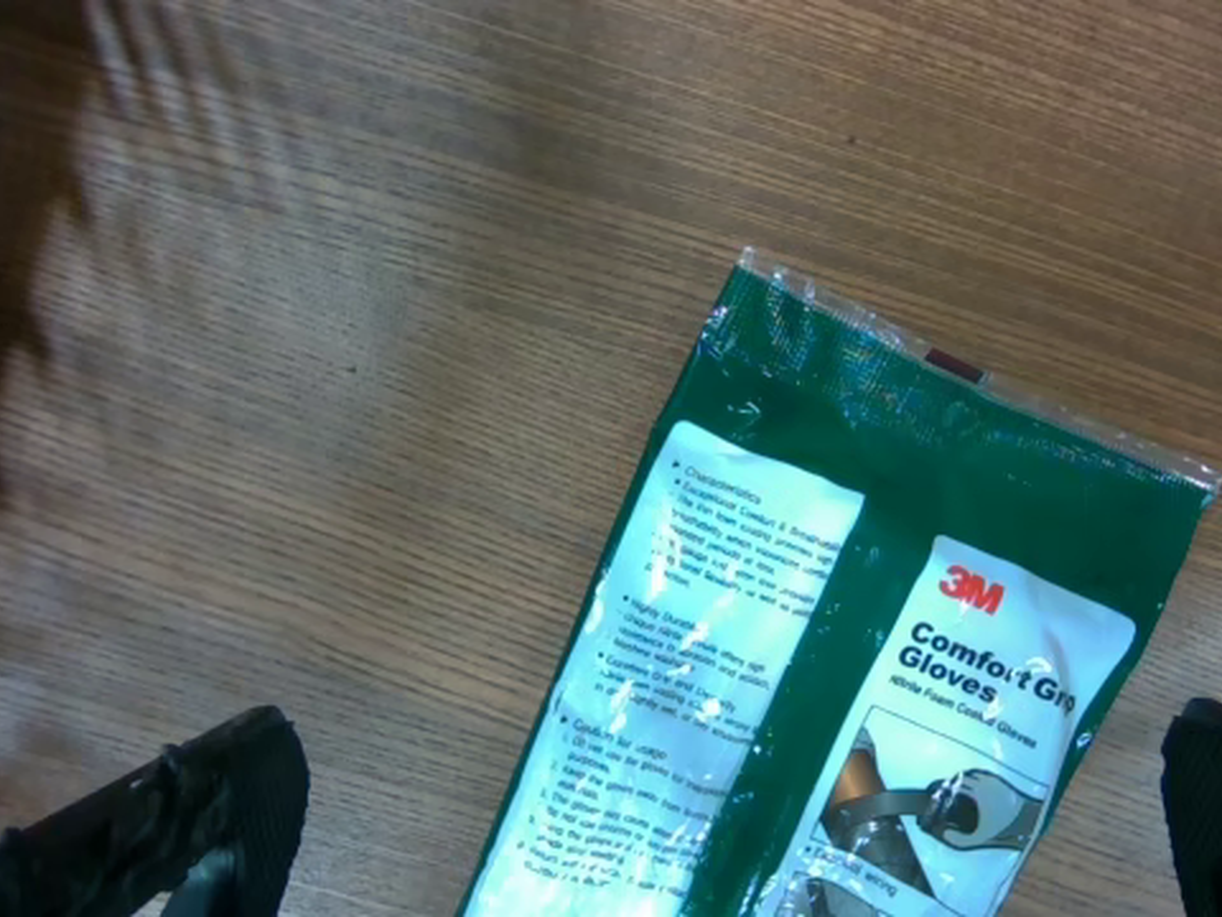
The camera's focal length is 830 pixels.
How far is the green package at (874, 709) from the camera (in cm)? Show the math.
True size ≈ 13.4 cm
Endpoints: (595, 577), (1060, 797)
Size in pixels = √((1060 - 595)² + (797 - 577)²) = 514 px
Depth = focal length × true size / size in pixels = 830 × 13.4 / 514 = 21.6 cm
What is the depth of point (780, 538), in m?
0.21
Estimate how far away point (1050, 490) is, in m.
0.21
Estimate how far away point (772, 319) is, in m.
0.21
